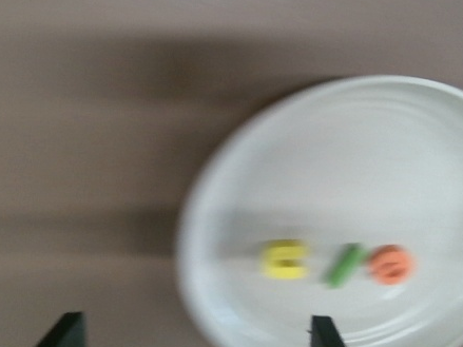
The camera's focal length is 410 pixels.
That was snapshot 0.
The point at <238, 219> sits 23.7 cm from the camera.
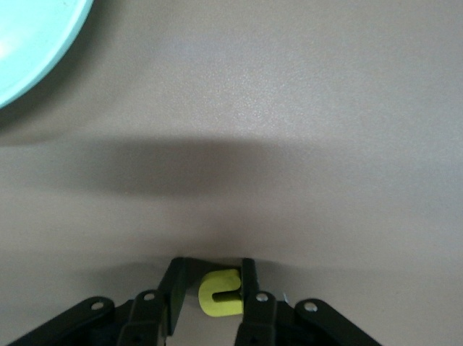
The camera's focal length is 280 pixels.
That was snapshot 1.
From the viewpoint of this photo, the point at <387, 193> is 15.2 cm away.
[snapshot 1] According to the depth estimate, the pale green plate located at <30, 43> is 13.1 cm from the camera.
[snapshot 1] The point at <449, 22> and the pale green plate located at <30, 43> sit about 20.6 cm from each other.
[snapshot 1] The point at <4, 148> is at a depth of 14.8 cm.
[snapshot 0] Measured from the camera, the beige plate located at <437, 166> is 23.3 cm away.
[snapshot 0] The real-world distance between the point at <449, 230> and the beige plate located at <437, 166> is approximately 4.5 cm.
